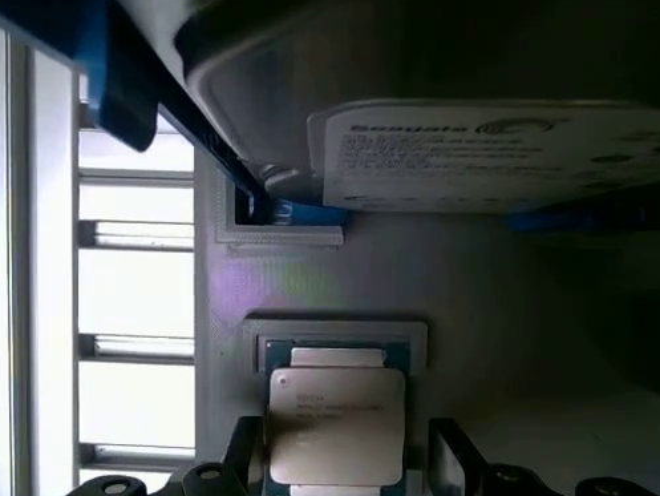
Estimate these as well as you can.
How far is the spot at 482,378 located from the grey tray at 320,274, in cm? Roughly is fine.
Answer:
around 6cm
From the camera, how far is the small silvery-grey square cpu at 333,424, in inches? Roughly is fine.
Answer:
around 6in
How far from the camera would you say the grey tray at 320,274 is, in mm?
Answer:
around 170mm
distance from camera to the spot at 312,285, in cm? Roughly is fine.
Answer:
around 17cm
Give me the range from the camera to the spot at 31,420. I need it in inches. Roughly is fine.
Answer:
around 7in
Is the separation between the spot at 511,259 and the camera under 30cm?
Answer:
yes
